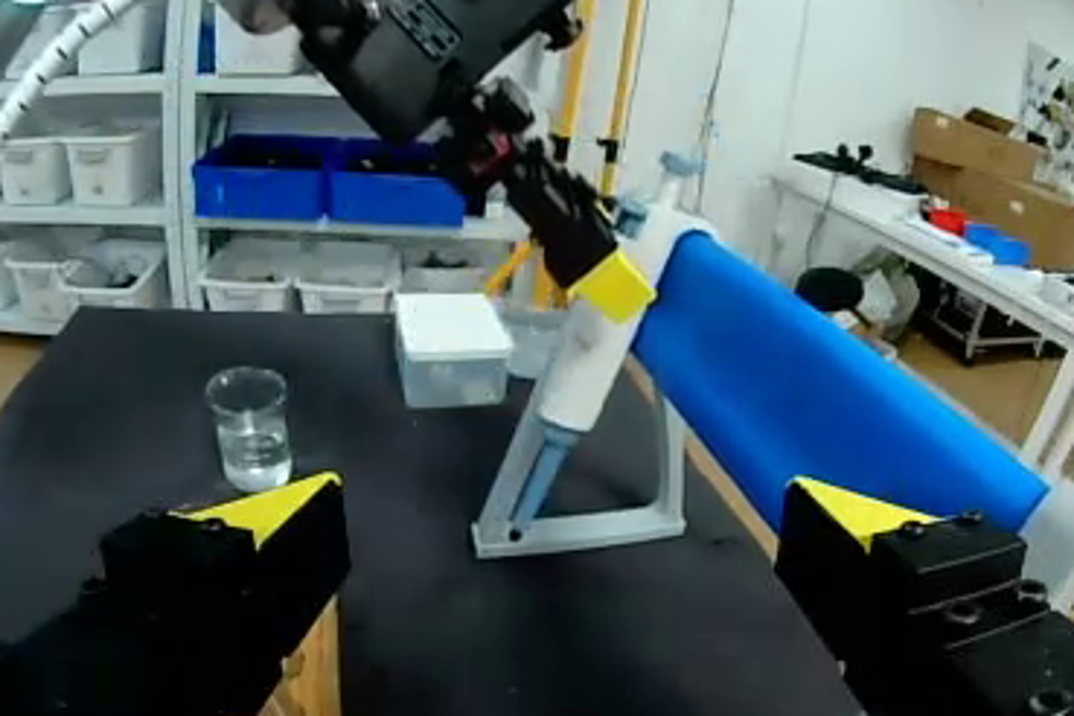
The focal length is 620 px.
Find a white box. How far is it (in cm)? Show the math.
Location: (449, 333)
Edge pixels: (397, 350), (510, 350)
Apparent span = 510 - 397 = 113 px
Actual span ≈ 10.8 cm
Distance = focal length · actual span / apparent span = 620 · 10.8 / 113 = 59.3 cm
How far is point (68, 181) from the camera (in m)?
1.53
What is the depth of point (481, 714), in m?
0.29
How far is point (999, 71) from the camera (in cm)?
304.4
